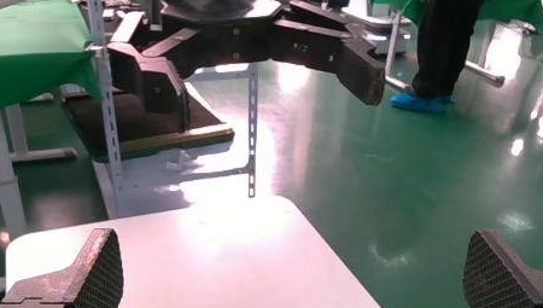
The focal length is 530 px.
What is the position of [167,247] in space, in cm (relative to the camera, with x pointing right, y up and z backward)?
(-20.0, -17.8, -98.8)

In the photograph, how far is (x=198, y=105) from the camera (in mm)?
2196

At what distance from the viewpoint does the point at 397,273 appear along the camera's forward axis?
2057mm

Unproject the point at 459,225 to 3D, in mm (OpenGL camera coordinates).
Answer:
(854, -329, -2397)

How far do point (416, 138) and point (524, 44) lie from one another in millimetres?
3045

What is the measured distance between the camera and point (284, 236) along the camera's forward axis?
1051mm

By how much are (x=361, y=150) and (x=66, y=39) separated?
1.951 meters

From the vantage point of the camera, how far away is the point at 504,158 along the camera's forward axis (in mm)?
3070

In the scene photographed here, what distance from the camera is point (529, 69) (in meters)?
4.725

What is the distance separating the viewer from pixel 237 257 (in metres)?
0.977

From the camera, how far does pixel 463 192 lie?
2664 millimetres

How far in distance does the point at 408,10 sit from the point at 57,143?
244.8cm

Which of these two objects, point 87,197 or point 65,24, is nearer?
point 65,24

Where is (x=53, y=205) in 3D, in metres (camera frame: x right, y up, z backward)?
(-0.919, -0.220, -2.180)

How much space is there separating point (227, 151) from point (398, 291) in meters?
0.832

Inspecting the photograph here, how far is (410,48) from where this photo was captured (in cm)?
494.9

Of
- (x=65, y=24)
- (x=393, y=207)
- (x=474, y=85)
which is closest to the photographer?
(x=65, y=24)

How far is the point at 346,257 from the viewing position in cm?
212.2

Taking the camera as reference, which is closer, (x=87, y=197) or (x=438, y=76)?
(x=87, y=197)

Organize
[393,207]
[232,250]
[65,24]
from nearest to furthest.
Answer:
[232,250]
[65,24]
[393,207]

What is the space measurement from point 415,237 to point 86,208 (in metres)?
1.415

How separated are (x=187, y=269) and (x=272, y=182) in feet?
5.648

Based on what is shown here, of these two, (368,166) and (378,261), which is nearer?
(378,261)
